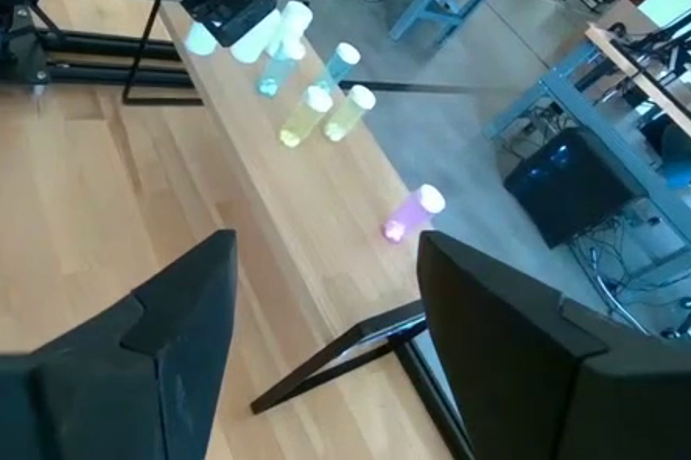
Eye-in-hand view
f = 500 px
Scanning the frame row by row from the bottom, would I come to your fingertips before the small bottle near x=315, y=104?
Yes.
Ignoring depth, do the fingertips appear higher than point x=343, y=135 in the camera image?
No.
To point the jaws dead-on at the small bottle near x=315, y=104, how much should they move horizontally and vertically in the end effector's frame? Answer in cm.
Right 2.7 cm / down 4.3 cm.
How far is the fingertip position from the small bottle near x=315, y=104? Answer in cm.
35.3 cm.
